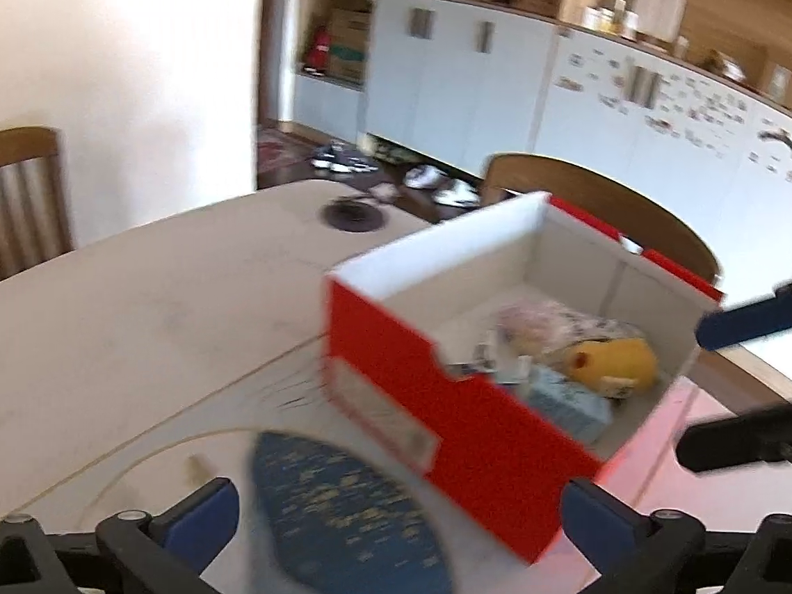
gripper opening for the yellow plush toy at column 620, row 367 - 45 millimeters
closer to viewer the cardboard box at column 380, row 336 vs the yellow plush toy at column 620, row 367 - the cardboard box
